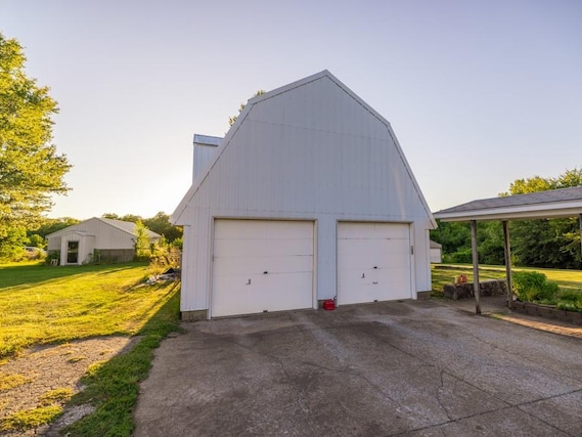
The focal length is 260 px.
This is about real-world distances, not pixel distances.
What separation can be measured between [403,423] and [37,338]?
6.79m

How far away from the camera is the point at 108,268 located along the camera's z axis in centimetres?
1942

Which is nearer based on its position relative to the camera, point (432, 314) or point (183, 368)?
point (183, 368)

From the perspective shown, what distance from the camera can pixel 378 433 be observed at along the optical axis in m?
2.59

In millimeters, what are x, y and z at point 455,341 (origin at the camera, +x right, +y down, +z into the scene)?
(3344, 2484, 5189)

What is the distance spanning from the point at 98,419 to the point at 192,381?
3.65 ft

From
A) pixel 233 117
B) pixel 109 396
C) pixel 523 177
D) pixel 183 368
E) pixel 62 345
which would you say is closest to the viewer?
pixel 109 396

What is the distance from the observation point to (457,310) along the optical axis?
303 inches

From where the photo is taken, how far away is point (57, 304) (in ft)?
27.5

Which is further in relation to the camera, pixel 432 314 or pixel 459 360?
pixel 432 314

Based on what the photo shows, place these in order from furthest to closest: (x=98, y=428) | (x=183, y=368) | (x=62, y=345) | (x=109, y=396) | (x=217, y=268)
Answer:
(x=217, y=268)
(x=62, y=345)
(x=183, y=368)
(x=109, y=396)
(x=98, y=428)

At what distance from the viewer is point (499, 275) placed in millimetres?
14655

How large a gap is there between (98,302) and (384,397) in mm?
9043

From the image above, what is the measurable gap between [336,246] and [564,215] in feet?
18.0

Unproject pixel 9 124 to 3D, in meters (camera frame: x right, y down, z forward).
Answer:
(-17.71, -5.95, 17.63)

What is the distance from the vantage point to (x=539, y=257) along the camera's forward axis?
979 inches

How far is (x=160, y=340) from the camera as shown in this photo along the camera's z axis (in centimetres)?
543

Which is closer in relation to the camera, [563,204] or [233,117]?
[563,204]

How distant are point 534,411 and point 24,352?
7723mm

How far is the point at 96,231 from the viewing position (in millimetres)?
23938

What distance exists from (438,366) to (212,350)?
12.7ft

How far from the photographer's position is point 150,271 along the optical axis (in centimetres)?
1414

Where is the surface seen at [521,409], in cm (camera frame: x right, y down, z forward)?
(266, 221, 292)
